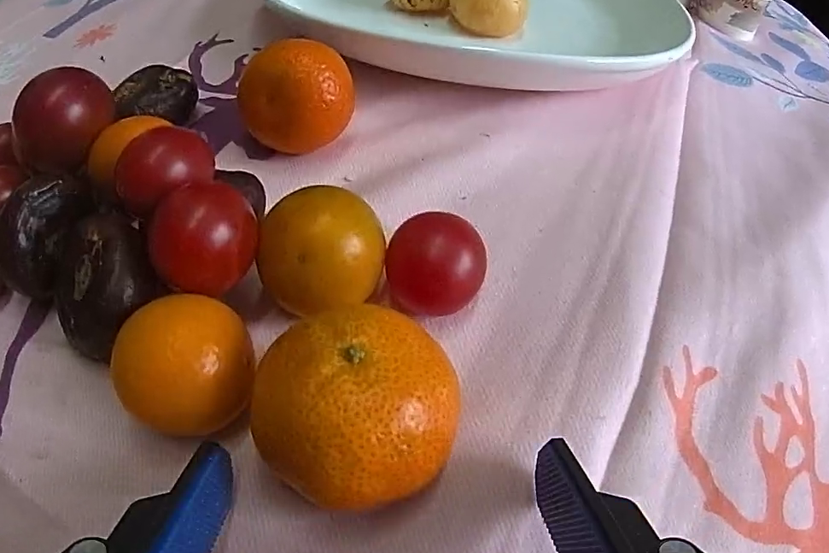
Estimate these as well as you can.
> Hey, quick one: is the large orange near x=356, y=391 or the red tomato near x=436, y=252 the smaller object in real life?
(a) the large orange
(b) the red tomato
b
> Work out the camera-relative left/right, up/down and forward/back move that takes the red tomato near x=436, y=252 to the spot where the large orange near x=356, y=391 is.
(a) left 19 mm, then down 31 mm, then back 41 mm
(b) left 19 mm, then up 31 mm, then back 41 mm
a
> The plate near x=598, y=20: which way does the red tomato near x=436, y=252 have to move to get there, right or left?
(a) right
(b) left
a
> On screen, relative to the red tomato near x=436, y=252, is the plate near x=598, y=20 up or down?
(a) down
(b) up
b
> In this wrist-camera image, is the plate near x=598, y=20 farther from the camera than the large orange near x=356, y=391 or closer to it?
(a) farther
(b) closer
a
